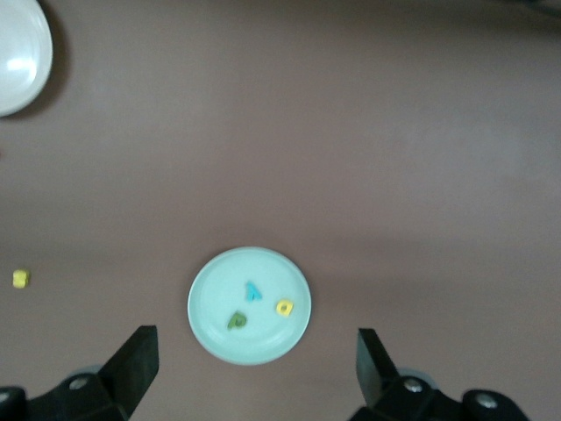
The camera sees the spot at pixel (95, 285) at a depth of 55.1 cm.
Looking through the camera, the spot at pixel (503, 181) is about 56.6 cm away.
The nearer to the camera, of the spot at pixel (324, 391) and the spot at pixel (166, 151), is the spot at pixel (166, 151).
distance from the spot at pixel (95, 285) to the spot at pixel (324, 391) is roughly 43.5 cm
